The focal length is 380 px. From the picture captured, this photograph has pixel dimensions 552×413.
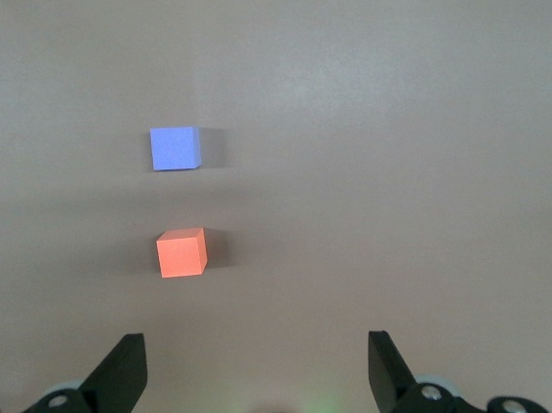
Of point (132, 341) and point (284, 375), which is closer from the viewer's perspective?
point (132, 341)

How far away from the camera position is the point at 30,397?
69.5cm

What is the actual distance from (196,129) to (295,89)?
169 millimetres

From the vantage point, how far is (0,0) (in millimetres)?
557

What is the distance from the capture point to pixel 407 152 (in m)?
0.621

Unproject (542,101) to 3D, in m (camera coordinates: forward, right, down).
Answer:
(0.609, 0.442, -0.174)

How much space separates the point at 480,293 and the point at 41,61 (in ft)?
2.729

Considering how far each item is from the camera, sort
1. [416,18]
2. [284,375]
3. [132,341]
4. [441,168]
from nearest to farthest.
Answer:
[132,341], [416,18], [441,168], [284,375]

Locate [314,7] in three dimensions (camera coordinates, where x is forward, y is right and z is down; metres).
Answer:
(0.570, 0.059, -0.306)

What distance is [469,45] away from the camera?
587mm

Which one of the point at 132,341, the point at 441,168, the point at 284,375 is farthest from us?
the point at 284,375

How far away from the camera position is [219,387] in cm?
70.5

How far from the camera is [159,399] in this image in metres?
0.707

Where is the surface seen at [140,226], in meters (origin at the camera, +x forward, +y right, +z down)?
(0.635, -0.226, 0.033)

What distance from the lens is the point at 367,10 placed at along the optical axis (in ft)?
1.878

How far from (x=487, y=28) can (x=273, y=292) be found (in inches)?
21.92

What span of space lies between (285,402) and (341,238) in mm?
338

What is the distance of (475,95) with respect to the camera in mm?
604

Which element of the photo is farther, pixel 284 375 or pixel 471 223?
pixel 284 375

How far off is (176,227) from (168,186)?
2.77 inches

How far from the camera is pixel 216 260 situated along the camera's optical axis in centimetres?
65.2

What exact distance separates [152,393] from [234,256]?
30.8cm

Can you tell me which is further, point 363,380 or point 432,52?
point 363,380
